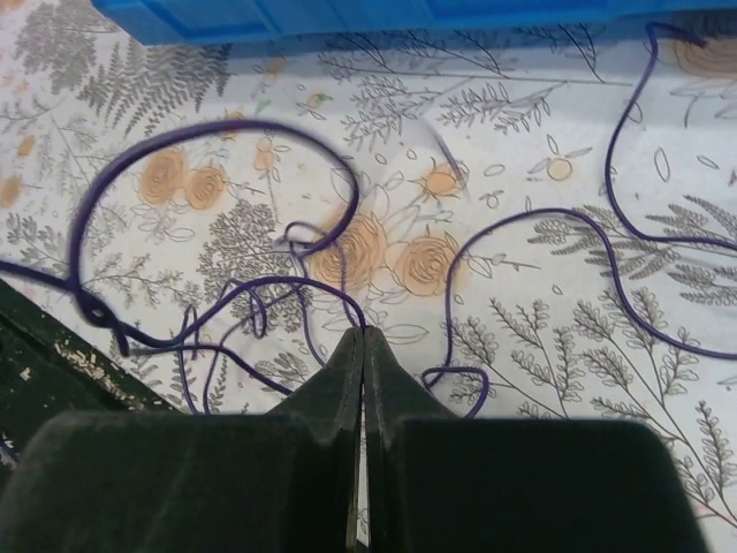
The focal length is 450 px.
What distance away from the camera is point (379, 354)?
116mm

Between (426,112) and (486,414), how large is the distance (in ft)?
0.446

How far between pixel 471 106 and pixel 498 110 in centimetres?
1.2

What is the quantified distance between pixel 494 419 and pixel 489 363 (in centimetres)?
14.7

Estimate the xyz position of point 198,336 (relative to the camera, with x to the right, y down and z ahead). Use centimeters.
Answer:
(-9.1, 3.0, 24.0)

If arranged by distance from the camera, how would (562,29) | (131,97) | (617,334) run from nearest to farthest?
(617,334)
(562,29)
(131,97)

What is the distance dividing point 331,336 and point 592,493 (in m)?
0.179

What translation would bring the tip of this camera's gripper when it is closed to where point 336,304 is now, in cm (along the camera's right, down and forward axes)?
(-1.3, -0.8, 5.9)

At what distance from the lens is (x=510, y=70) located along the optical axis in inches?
7.73

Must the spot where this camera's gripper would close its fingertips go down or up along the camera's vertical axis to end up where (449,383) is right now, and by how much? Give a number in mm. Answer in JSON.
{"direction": "down", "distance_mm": 21}

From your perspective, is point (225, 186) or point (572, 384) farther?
point (225, 186)

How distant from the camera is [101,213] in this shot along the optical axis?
301 mm

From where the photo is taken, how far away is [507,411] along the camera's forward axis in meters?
0.168

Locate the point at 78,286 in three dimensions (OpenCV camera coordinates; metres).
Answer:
(-0.190, 0.003, 0.294)

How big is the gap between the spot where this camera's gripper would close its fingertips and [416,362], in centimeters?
4.5

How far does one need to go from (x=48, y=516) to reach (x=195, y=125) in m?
0.287

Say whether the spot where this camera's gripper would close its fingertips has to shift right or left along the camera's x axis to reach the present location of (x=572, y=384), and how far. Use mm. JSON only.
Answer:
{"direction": "right", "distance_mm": 74}

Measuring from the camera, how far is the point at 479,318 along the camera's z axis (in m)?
0.179

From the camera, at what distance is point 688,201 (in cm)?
15.7

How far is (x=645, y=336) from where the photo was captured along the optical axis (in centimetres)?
15.4

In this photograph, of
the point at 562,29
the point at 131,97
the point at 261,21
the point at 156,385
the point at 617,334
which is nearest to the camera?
the point at 617,334

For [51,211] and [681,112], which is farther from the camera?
[51,211]

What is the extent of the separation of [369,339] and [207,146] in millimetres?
195

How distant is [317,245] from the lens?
0.220 meters

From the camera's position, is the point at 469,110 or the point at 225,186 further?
the point at 225,186

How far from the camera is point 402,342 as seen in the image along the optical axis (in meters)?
0.191

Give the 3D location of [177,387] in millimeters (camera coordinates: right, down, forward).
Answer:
(-101, 56, 239)
